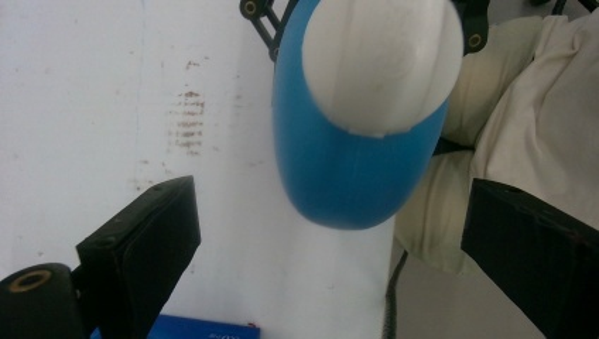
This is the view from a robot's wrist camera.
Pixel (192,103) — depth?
approximately 350 millimetres
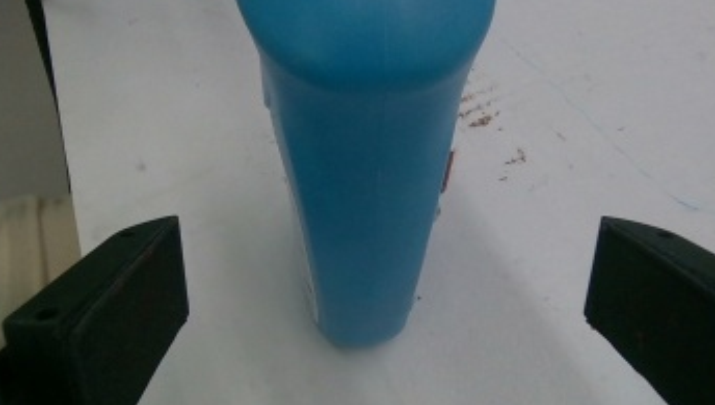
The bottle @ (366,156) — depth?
approximately 97 millimetres
